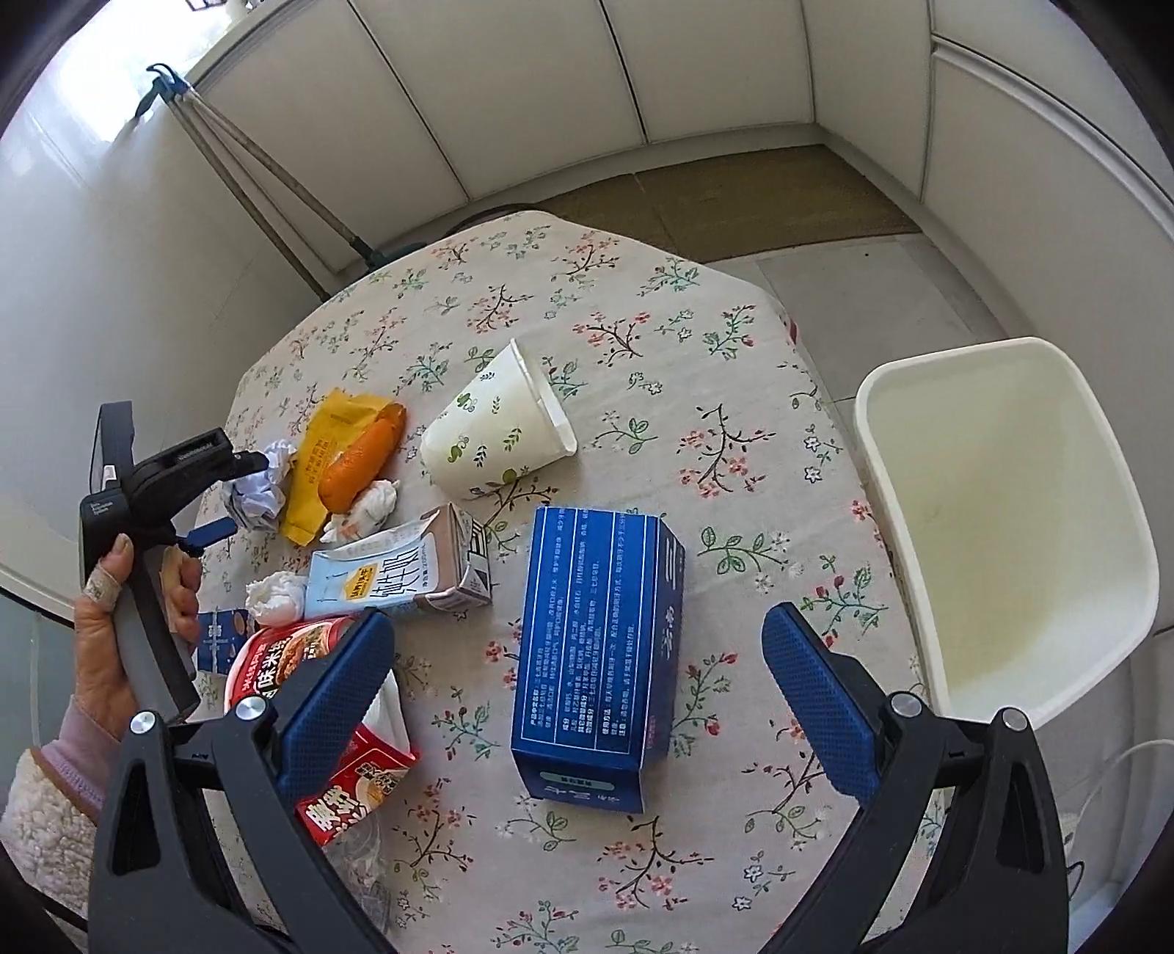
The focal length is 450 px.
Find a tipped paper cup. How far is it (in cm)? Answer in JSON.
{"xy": [500, 426], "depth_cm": 24.0}
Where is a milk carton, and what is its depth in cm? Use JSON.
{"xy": [401, 568], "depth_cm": 23.4}
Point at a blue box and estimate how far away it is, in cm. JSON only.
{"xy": [599, 653], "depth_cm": 16.9}
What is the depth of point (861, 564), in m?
0.182
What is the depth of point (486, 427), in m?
0.242
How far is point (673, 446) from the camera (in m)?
0.242
